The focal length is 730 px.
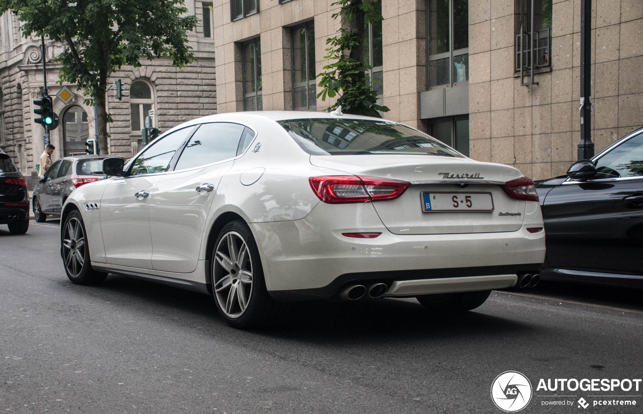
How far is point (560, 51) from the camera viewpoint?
14.8 meters

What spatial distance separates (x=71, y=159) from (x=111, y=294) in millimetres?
10729

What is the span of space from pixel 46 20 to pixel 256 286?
21121 mm

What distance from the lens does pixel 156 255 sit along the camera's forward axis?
5.68 metres

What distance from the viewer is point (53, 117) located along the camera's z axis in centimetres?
2173

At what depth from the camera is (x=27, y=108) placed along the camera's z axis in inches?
1593

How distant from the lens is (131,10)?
889 inches

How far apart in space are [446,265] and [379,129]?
4.45 feet

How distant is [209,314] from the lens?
5527 mm

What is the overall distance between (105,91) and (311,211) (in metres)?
22.2

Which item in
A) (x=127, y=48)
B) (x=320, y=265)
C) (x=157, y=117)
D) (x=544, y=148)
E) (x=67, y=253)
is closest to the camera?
(x=320, y=265)

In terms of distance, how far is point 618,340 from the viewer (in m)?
4.62

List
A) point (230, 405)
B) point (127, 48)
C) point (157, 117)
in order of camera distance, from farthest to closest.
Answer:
point (157, 117) > point (127, 48) > point (230, 405)

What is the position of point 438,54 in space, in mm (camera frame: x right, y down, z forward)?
(2855, -3723, 17844)

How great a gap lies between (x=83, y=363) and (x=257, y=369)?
100 cm

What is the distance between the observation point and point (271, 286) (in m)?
4.41

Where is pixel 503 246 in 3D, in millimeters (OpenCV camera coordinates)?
(1108, 243, 4461)

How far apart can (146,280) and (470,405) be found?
141 inches

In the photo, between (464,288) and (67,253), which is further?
(67,253)

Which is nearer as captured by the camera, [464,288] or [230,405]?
[230,405]

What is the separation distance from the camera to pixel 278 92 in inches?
910

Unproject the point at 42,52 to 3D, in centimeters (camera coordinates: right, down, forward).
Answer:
(-1358, -751, 3566)

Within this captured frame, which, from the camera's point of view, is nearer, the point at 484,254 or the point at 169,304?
the point at 484,254
